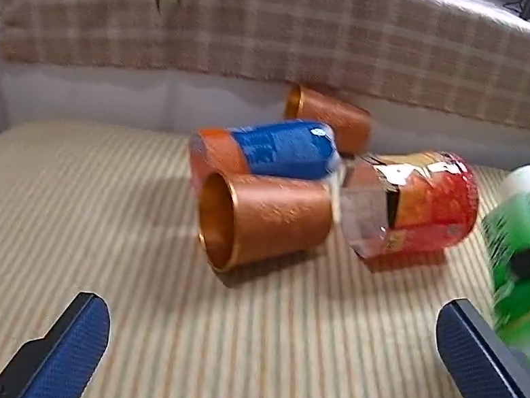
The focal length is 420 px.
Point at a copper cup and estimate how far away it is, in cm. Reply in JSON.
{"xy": [260, 220], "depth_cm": 27.3}
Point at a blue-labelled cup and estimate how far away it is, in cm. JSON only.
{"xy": [267, 152], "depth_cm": 34.3}
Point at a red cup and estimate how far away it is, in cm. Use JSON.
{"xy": [416, 203], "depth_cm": 29.5}
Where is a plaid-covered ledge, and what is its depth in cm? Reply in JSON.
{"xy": [301, 20], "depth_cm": 40.7}
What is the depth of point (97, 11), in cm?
39.0
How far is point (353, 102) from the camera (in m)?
0.46
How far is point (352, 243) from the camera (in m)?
0.34
